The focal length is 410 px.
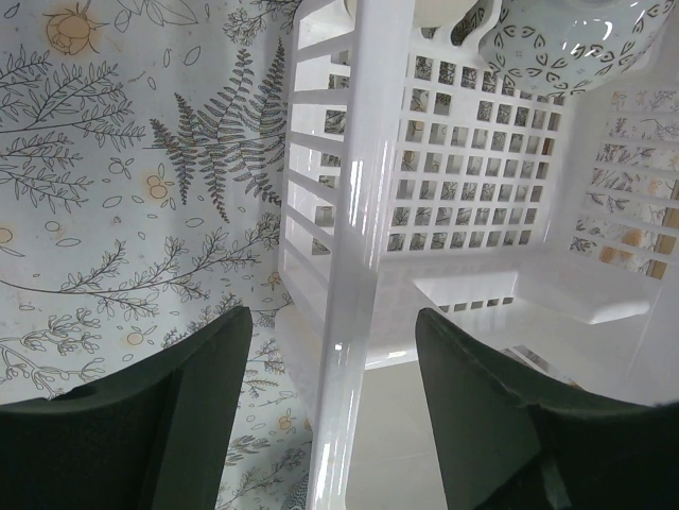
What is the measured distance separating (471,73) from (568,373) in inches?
9.69

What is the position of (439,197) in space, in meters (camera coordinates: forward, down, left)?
(0.308, -0.048, -0.073)

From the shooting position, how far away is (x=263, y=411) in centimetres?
31.8

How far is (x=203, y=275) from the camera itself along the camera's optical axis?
263 millimetres

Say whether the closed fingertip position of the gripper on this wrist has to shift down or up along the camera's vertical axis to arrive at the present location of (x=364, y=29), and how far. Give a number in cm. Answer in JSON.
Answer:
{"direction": "up", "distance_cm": 8.2}

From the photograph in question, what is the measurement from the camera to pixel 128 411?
6.4cm

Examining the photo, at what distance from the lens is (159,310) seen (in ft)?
0.84

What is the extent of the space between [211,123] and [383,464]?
8.41 inches

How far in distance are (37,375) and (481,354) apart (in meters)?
0.26

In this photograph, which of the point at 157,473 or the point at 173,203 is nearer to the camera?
the point at 157,473

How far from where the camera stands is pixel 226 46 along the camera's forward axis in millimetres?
226

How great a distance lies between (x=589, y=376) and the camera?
328 millimetres

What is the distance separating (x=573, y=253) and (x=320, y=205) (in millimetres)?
241

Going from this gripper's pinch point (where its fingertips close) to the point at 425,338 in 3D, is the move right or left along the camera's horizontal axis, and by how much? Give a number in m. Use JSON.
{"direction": "right", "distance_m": 0.031}

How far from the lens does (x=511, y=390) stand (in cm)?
7.4

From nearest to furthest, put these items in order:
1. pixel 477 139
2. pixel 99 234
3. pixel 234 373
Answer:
pixel 234 373 < pixel 99 234 < pixel 477 139

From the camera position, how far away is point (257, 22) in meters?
0.23

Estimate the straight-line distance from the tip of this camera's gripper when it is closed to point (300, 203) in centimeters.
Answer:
11.7

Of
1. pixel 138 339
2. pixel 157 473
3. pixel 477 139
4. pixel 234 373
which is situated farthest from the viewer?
pixel 477 139

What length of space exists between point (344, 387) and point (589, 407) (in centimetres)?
9.6

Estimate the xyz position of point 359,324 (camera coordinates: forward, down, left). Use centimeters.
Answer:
(14.1, 2.1, -0.6)

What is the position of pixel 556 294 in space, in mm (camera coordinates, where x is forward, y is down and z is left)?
(314, 25, -164)

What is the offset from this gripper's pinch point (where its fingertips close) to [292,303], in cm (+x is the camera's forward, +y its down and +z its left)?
(14.8, 1.1, 3.2)

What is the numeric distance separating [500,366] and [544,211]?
324 millimetres

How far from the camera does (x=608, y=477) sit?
4.9cm

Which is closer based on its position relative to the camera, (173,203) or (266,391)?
(173,203)

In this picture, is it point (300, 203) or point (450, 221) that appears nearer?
point (300, 203)
